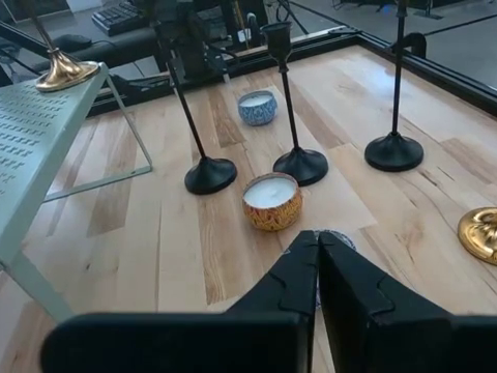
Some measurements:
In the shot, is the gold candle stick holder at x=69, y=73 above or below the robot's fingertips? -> above
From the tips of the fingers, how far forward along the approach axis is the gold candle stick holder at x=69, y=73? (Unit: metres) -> 0.263
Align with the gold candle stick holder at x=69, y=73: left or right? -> left
